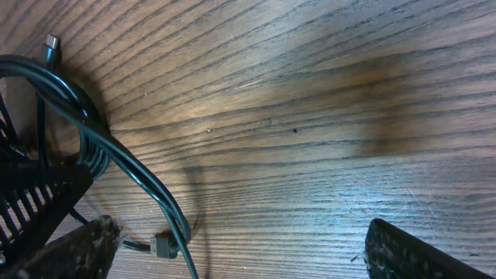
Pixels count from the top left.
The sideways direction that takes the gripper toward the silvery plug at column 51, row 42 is left.
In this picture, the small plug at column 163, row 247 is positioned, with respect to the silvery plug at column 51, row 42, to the right.
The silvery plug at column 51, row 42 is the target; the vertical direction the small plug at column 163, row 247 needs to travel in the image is up.
